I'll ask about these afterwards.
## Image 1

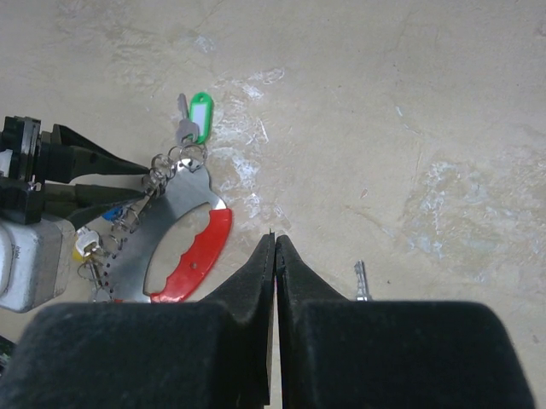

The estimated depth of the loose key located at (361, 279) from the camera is 10.5 in.
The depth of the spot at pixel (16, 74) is 14.6 in.
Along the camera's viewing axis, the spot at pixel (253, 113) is 11.9 in out.
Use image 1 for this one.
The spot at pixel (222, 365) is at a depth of 1.5 in.
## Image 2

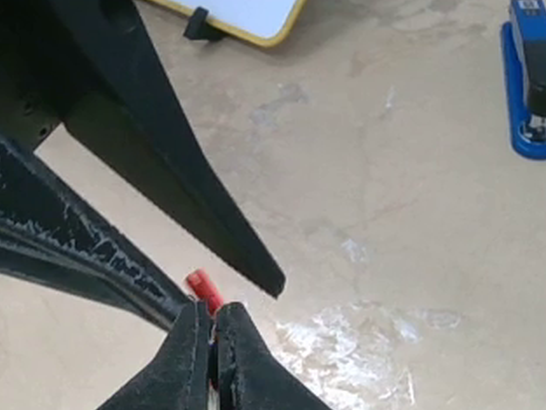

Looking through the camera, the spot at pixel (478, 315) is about 17.2 in away.
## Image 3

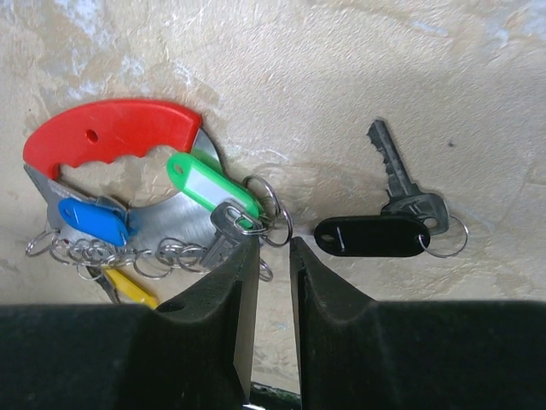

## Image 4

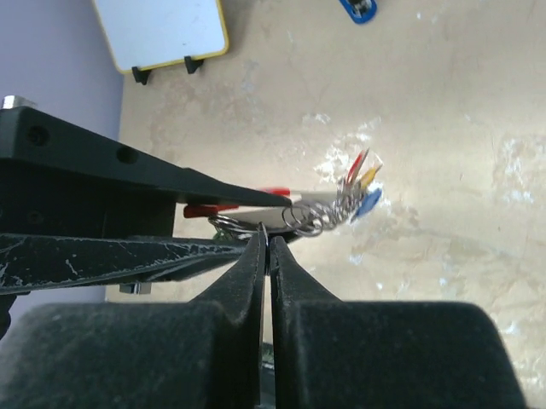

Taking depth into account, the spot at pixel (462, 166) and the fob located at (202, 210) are 13.5 in apart.
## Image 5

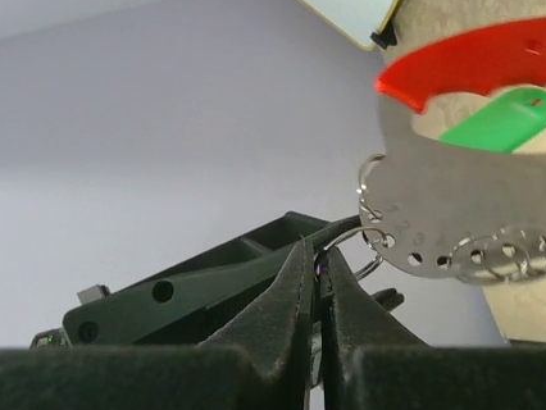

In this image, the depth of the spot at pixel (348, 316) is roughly 3.6 in.
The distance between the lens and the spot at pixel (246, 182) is 31.6 in.
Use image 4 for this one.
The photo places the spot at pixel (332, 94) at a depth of 19.5 in.
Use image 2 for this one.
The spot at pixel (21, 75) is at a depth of 6.5 in.
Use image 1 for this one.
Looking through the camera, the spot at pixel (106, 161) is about 9.9 in away.
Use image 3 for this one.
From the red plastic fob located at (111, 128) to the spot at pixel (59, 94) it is 1.4 in.
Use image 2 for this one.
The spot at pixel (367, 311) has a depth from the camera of 17.8 in.
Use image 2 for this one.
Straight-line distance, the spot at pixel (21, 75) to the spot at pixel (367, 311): 12.9 in.
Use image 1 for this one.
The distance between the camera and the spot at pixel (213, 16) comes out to 12.6 in.
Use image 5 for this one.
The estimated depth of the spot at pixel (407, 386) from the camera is 1.5 in.
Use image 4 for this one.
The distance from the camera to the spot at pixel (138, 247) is 5.7 in.
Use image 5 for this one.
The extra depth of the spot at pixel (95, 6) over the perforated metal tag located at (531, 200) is 27.3 in.
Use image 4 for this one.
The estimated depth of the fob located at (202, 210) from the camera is 7.5 in.
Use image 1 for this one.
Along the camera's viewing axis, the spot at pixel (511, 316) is 9.5 in out.
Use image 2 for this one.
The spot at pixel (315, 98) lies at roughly 23.3 in from the camera.
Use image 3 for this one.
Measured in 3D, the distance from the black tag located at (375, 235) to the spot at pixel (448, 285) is 1.7 in.
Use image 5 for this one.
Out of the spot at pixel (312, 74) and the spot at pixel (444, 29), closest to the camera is the spot at pixel (444, 29).
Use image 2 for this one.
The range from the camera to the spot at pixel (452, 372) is 16.3 in.
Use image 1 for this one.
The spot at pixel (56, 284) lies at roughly 6.3 in from the camera.
